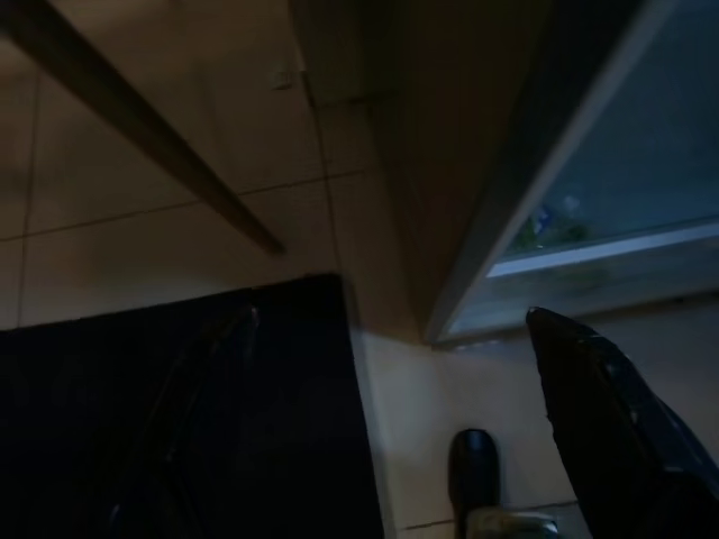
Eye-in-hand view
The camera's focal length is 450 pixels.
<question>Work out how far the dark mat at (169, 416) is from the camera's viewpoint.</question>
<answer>I'd say 0.070 metres.</answer>
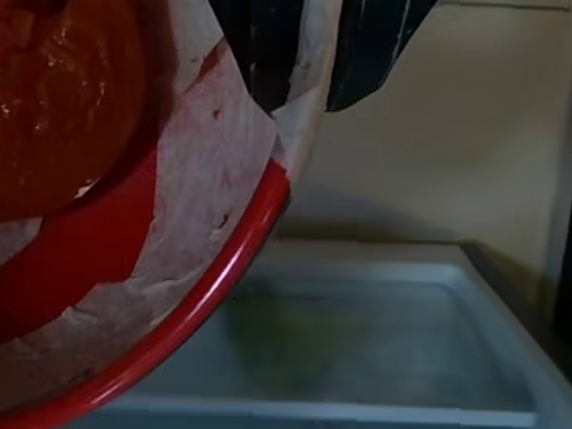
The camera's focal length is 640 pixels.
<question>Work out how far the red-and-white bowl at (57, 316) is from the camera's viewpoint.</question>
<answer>I'd say 0.164 metres.</answer>
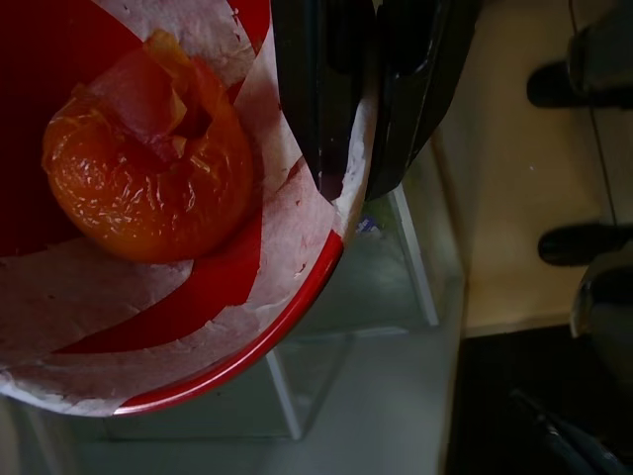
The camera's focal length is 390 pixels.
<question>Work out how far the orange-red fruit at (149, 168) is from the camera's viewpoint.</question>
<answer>I'd say 0.119 metres.</answer>
